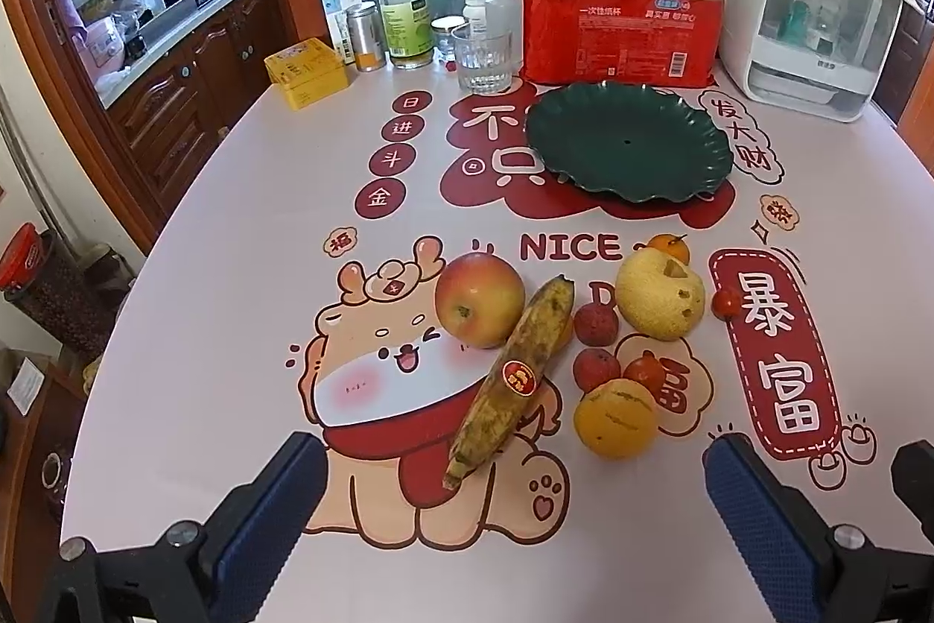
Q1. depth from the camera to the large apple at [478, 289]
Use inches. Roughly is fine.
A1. It's about 13 in away.

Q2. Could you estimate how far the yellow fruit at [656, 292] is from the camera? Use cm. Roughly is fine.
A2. 31 cm or so.

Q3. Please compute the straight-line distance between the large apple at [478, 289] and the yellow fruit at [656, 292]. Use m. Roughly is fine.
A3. About 0.13 m.

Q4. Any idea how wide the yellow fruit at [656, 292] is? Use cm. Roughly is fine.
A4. Best guess: 7 cm.

